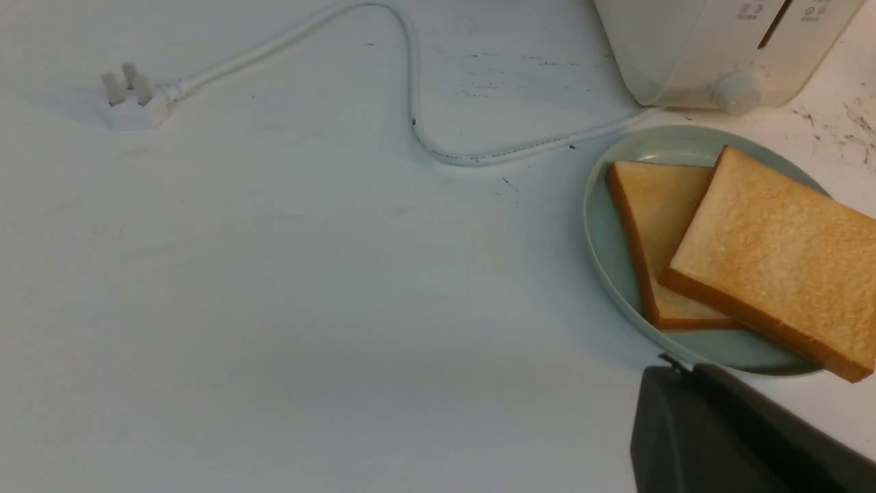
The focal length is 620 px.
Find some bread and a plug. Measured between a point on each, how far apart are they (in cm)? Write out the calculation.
Bread: pixel (774, 259), depth ≈ 36.6 cm
Plug: pixel (135, 108), depth ≈ 38.7 cm
Gap in the image plane ≈ 39.8 cm
Depth gap = 38.7 - 36.6 = 2.1 cm
Distance = √(gap in the image plane² + depth gap²) = √(39.8² + 2.1²) = 39.9 cm
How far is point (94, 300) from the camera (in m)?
0.327
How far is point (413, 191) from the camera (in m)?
0.399
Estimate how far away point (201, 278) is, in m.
0.343
